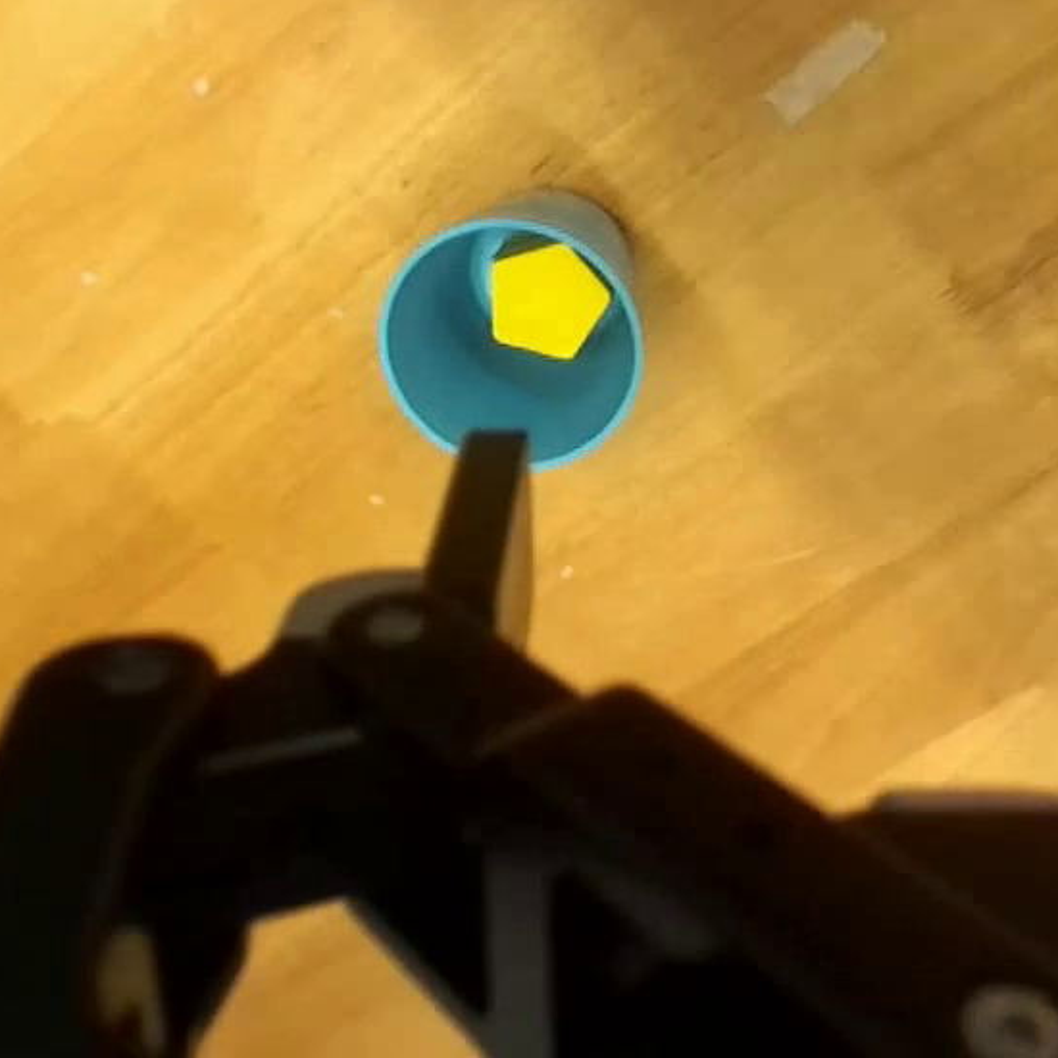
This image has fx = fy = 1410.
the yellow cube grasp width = 4 centimeters
